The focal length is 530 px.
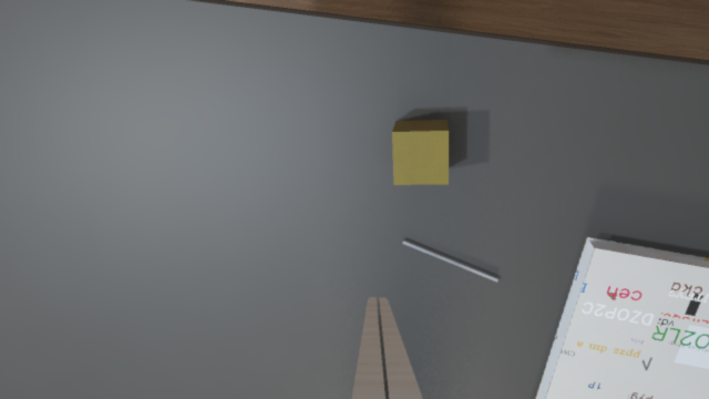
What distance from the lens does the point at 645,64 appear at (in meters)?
0.303

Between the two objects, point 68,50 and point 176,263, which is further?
point 176,263

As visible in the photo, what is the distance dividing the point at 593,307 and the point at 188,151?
28.7 cm

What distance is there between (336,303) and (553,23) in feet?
3.102

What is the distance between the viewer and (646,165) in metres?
0.322

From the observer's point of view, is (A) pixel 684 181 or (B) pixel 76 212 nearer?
(A) pixel 684 181

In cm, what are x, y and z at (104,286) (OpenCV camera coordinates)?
(-19.4, 6.7, 40.8)

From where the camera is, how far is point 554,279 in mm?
355

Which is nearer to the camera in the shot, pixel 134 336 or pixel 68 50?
pixel 68 50

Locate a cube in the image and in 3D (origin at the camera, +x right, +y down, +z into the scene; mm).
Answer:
(420,152), at (38, -27, 305)

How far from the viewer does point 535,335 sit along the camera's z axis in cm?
37.1

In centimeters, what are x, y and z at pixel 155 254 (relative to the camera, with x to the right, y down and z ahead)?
(-14.8, 4.1, 39.2)

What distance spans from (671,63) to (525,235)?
0.131 meters

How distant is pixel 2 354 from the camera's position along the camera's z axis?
1.465 ft

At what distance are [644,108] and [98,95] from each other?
34.8 cm

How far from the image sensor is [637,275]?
32.8cm

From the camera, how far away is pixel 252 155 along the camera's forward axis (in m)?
0.355

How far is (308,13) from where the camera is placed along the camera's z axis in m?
0.320
